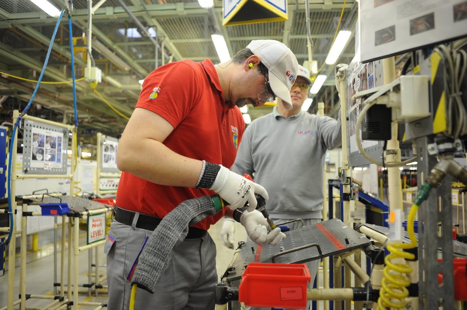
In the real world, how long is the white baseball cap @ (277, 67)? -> 0.28 metres
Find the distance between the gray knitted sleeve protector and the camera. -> 1.22 metres
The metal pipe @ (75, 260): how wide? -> 0.03 metres
